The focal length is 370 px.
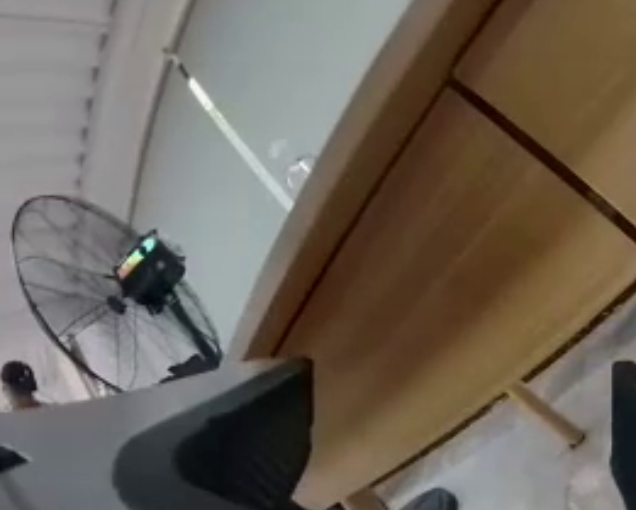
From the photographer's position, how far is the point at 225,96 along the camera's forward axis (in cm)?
206.2

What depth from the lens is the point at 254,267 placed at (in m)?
2.27

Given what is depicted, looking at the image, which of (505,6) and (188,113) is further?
(188,113)

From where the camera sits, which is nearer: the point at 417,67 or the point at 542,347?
the point at 417,67

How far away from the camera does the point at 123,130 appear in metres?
2.73

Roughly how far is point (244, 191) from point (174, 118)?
88.2cm

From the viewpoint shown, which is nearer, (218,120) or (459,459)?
(459,459)

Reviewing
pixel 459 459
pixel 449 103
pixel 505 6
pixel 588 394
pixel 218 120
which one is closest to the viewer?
pixel 505 6

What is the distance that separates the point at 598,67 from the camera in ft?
0.32

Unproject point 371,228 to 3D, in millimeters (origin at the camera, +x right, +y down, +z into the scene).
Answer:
(27, -14, 195)

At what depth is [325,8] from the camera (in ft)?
4.81

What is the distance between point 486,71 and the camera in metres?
0.13

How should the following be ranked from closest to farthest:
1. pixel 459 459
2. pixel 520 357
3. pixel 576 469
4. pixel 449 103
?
1. pixel 449 103
2. pixel 520 357
3. pixel 576 469
4. pixel 459 459

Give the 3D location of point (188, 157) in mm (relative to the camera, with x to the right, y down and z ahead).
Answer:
(-873, -608, 2468)

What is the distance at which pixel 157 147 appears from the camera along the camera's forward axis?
2748mm

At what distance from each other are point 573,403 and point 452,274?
91.6cm

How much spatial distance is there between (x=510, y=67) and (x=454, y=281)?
10.7cm

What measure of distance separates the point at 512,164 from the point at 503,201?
0.02m

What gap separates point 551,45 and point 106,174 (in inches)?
136.48

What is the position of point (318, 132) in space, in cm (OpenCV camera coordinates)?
(-1.8, -55.2, 167.0)

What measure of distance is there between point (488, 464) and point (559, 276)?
3.467 feet

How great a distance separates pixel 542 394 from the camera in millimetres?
1004

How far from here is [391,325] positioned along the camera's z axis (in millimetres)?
211
